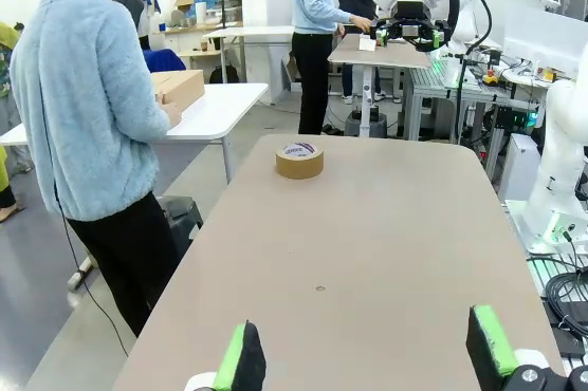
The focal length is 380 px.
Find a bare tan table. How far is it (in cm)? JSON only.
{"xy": [359, 250], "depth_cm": 64.2}
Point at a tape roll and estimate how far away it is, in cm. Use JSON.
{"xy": [299, 159], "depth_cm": 83.1}
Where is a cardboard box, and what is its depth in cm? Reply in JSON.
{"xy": [177, 87], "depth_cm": 121.5}
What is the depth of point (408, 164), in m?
0.91
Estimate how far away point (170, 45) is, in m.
4.07
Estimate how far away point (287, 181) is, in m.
0.83
